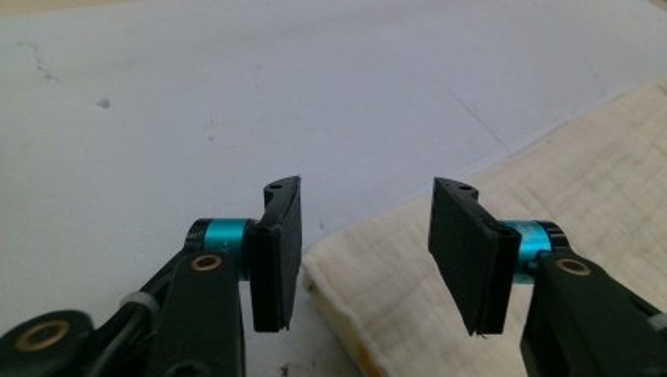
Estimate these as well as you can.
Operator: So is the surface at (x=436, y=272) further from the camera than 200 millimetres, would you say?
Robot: no
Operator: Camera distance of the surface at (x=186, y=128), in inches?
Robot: 6.7 inches
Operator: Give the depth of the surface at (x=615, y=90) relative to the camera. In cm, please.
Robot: 25.3 centimetres
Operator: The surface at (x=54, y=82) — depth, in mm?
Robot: 175 millimetres
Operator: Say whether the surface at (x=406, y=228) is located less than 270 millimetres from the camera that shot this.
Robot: yes
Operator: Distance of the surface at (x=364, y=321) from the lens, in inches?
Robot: 5.1 inches
